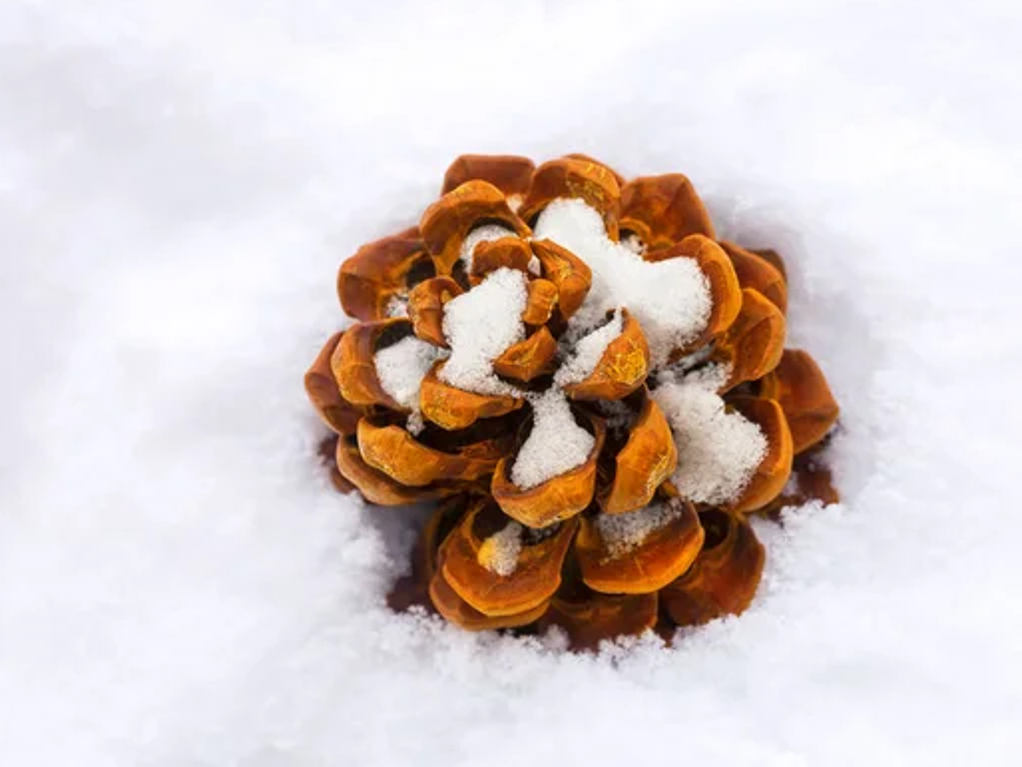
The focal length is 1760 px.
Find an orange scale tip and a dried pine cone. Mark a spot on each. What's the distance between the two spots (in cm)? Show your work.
Orange scale tip: pixel (423, 457), depth: about 18.4 cm
Dried pine cone: pixel (572, 399), depth: about 18.6 cm
Difference in the image plane: about 1.7 cm
Depth difference = 18.6 - 18.4 = 0.2 cm
Distance = sqrt(difference in the image plane^2 + depth difference^2) = sqrt(1.7^2 + 0.2^2) = 1.7 cm
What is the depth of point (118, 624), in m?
0.197
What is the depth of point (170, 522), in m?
0.202
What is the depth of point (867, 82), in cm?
21.8
